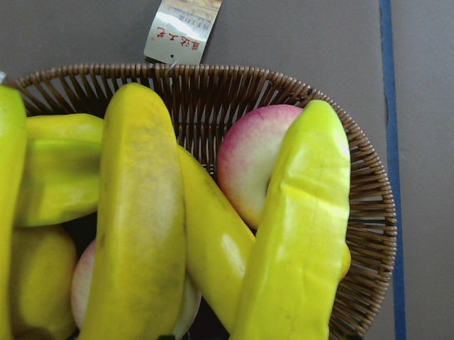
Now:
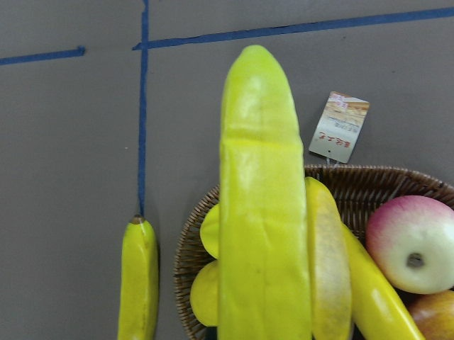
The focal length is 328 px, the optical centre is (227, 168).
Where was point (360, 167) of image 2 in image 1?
[208, 67]
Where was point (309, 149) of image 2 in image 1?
[145, 52]
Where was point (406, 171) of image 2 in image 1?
[267, 72]
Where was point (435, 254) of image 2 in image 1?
hidden
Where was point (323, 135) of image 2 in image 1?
[163, 32]
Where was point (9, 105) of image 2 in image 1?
out of view
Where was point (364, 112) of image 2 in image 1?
[218, 4]
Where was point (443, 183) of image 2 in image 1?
[311, 89]
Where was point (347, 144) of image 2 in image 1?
[195, 45]
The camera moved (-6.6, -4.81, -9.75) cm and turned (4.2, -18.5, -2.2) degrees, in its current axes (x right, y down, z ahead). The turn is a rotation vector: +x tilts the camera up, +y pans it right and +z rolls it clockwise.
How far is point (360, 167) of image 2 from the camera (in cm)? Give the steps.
Match in image 1: (208, 67)
Lens distortion: small
Without the rotation = (208, 67) rotated by (-4.2, 18.5, 2.2) degrees = (319, 91)
Shift in y = 91 - 167 = -76 px
Pixels from centre = 91 - 168 = -77 px
Depth = (focal length × move down - pixels from centre × move ahead) / shift = (328 × (-4.81) - (-77) × (-9.75)) / (-76) = (-1577.68 - 750.75) / (-76) = -2328.43 / (-76) = 30.6 cm
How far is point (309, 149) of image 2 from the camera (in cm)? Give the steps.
Match in image 1: (145, 52)
Lens distortion: small
Without the rotation = (145, 52) rotated by (-4.2, 18.5, 2.2) degrees = (257, 80)
Shift in y = 80 - 149 = -69 px
Pixels from centre = 80 - 168 = -88 px
Depth = (focal length × move down - pixels from centre × move ahead) / shift = (328 × (-4.81) - (-88) × (-9.75)) / (-69) = (-1577.68 - 858) / (-69) = -2435.68 / (-69) = 35.3 cm
